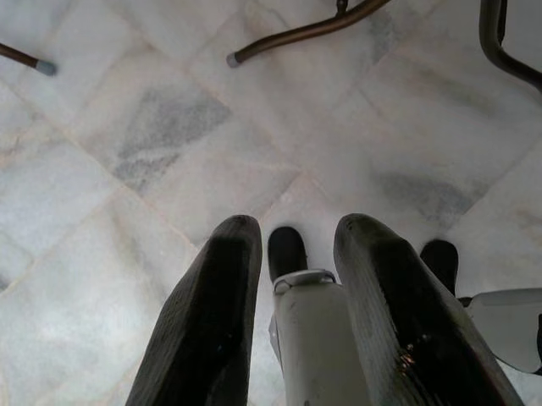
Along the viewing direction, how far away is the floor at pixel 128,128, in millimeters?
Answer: 697 mm
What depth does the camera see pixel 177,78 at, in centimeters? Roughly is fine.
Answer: 70 cm
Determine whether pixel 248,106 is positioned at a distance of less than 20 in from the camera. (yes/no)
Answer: no
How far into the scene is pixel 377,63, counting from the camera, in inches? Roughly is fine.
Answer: 27 in
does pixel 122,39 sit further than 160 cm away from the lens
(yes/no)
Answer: no
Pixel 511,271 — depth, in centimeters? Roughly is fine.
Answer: 65 cm
